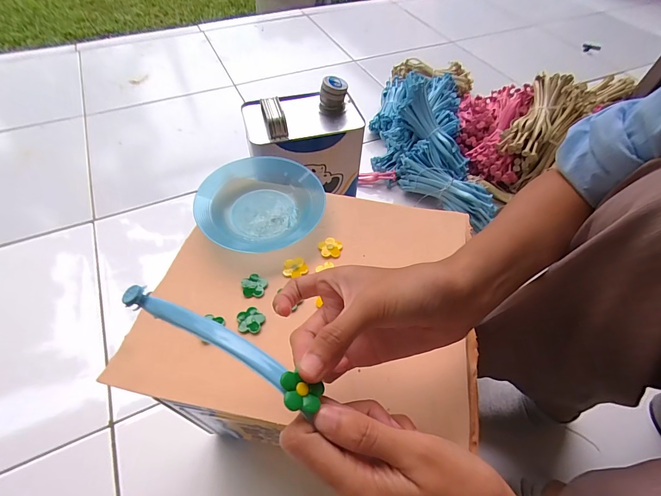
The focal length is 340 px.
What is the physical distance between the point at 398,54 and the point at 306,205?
3.459 feet

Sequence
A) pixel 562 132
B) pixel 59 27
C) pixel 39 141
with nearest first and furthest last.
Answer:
1. pixel 562 132
2. pixel 39 141
3. pixel 59 27

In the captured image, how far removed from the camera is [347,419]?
0.546ft

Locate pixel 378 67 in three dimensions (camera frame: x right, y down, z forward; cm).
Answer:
(16.0, -59.8, 113.1)

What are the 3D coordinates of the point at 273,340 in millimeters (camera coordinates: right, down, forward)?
(-48, 78, 287)

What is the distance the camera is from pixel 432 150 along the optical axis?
0.68 meters

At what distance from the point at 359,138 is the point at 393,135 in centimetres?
27.7

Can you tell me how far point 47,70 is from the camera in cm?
100.3

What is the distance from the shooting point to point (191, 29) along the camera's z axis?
1116 millimetres

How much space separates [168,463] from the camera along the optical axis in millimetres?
441

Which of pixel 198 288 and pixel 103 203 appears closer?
pixel 198 288

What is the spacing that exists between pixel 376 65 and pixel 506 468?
1115mm

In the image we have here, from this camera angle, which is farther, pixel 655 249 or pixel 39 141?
pixel 39 141

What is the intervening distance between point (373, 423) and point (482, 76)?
5.055ft

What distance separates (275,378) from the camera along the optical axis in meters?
0.17

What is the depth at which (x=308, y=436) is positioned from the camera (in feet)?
0.53

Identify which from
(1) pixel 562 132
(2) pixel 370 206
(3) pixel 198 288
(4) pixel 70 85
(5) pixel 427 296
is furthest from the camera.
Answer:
(4) pixel 70 85

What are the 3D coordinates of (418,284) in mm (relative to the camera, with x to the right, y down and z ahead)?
(50, 21, 195)

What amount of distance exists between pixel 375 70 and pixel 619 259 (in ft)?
3.57

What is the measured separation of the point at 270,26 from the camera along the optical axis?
1.22m

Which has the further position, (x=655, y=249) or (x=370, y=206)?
(x=370, y=206)

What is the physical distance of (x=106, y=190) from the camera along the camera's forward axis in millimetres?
1167

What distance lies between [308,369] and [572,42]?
1.84 metres
